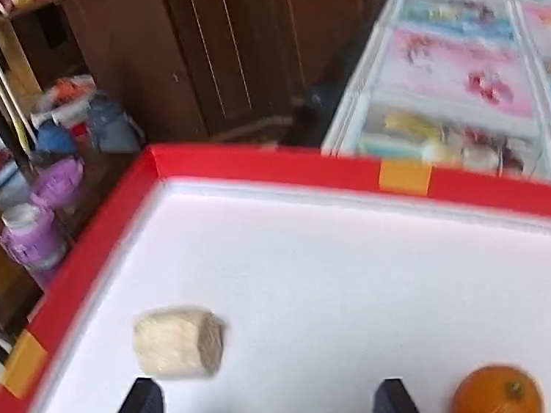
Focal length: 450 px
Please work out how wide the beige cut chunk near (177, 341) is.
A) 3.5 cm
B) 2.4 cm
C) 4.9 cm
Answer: A
